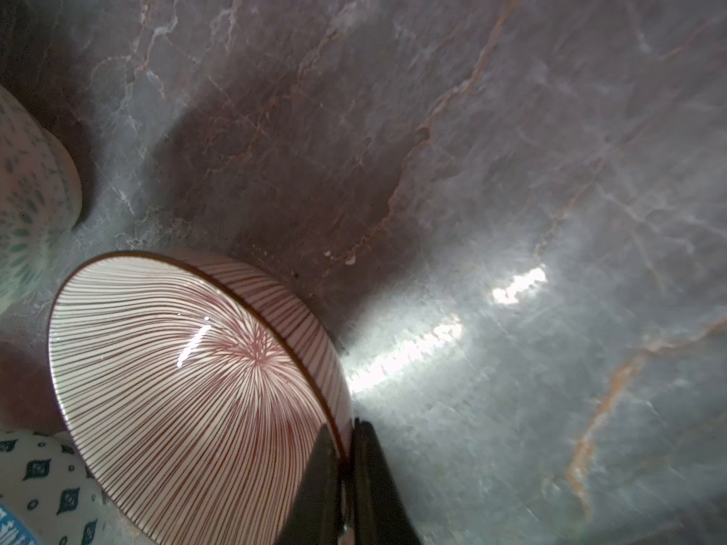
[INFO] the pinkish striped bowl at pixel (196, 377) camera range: 14.0 centimetres
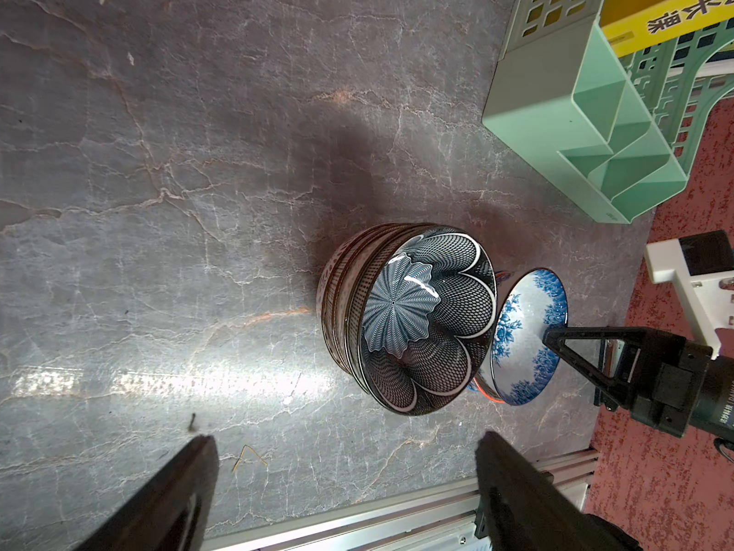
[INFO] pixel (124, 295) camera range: 18.7 centimetres
